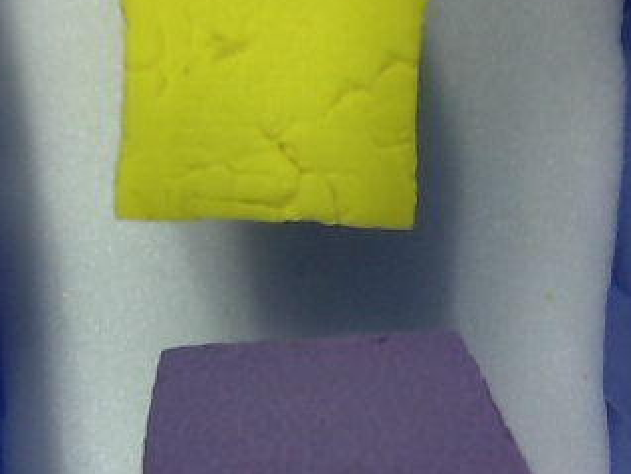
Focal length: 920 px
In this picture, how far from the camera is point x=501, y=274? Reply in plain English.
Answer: The camera's distance to point x=501, y=274 comes out to 264 millimeters.
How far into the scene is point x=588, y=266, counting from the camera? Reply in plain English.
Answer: As far as I can tell, point x=588, y=266 is 263 millimeters from the camera.
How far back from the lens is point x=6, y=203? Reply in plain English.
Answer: The range from the camera to point x=6, y=203 is 254 millimeters.
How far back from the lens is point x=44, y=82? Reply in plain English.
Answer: The depth of point x=44, y=82 is 248 millimeters.
